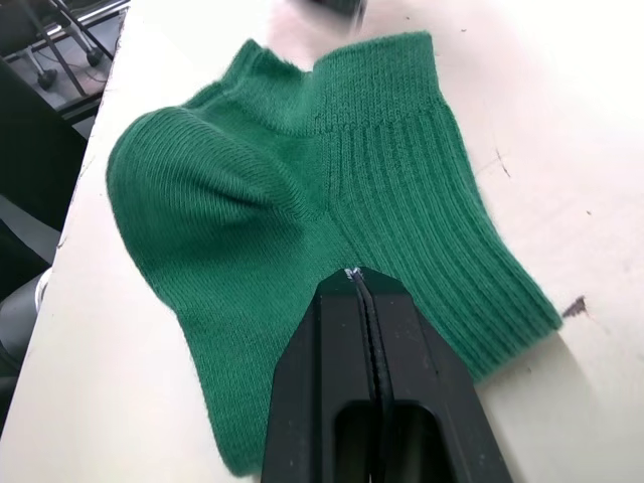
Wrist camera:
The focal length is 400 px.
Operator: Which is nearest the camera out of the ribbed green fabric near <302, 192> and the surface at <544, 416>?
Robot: The surface at <544, 416>
